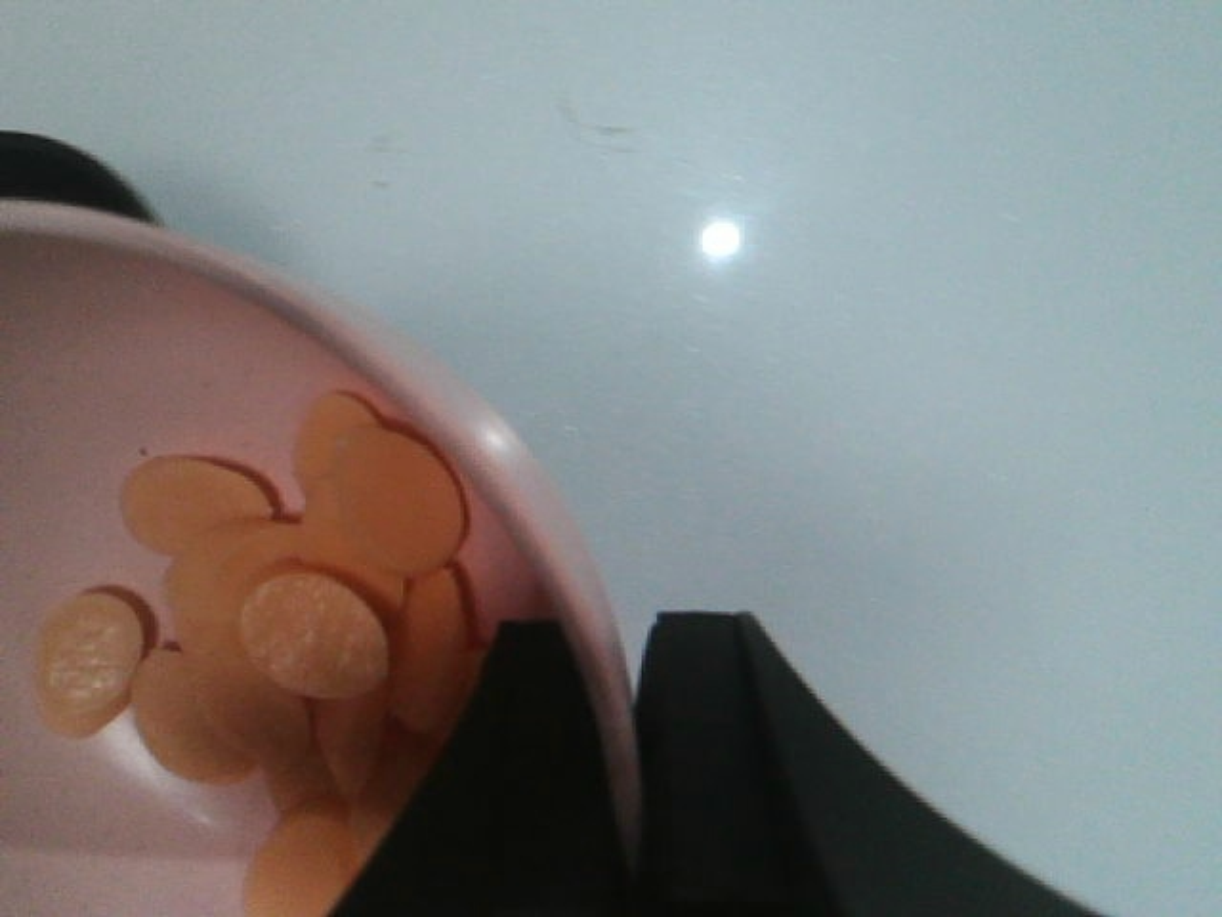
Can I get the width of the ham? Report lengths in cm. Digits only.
2.1

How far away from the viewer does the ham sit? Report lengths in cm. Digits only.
14.0

